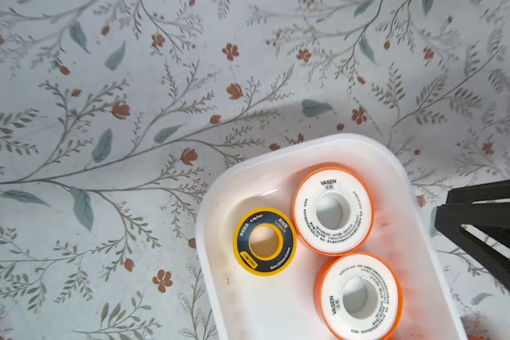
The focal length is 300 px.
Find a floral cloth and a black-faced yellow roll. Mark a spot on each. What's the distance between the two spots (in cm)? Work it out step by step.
Floral cloth: pixel (94, 71), depth ≈ 27.0 cm
Black-faced yellow roll: pixel (264, 238), depth ≈ 25.8 cm
Difference across the image ≈ 21.0 cm
Depth difference = 27.0 − 25.8 = 1.2 cm
Distance = √(difference across the image² + depth difference²) = √(21.0² + 1.2²) = 21.0 cm
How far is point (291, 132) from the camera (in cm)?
28.2
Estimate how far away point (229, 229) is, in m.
0.259
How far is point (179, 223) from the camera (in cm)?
25.9
